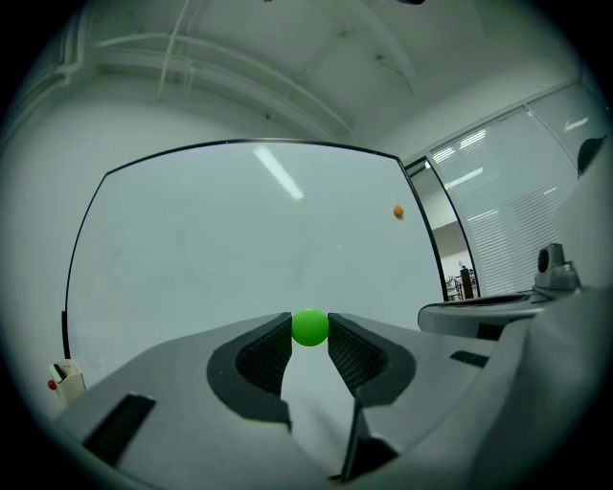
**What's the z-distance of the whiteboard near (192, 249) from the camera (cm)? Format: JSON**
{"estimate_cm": 22.8}

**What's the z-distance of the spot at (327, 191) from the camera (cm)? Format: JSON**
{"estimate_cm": 31.3}

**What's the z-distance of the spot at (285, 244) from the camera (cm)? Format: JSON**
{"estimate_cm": 25.8}

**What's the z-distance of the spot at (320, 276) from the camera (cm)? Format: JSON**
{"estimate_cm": 24.7}

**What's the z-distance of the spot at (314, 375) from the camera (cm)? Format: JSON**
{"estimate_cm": 18.4}

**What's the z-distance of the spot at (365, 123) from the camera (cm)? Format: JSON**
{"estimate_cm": 162.9}

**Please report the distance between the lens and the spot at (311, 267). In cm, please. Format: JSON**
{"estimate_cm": 25.0}

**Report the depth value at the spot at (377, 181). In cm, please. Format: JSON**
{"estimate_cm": 35.4}

